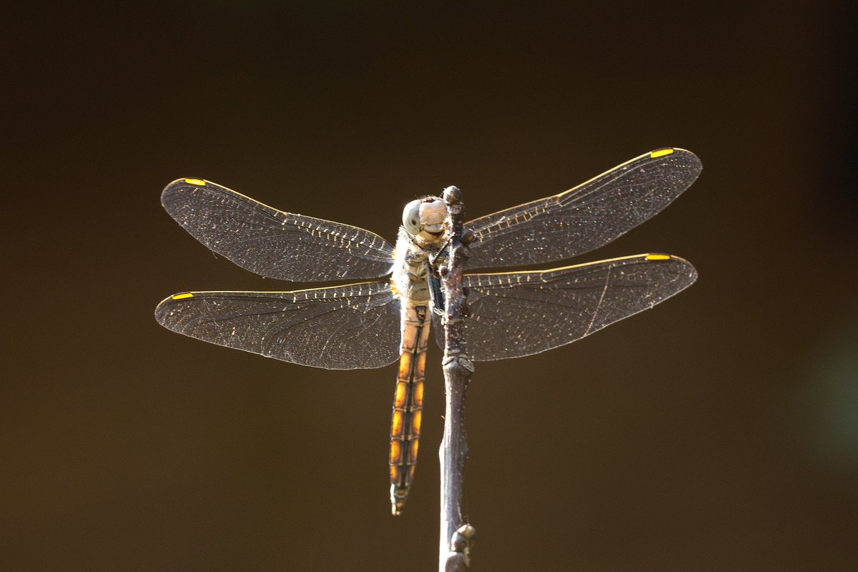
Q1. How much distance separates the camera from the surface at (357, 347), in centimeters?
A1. Approx. 14.7 cm

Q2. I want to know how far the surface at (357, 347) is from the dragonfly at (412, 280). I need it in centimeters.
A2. Approx. 1.3 cm

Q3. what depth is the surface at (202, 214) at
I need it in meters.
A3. Approx. 0.144 m

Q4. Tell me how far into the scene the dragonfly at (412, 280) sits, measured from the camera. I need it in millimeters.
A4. Approx. 141 mm

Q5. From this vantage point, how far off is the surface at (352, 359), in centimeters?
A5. Approx. 14.8 cm

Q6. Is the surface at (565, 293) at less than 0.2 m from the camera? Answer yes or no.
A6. Yes

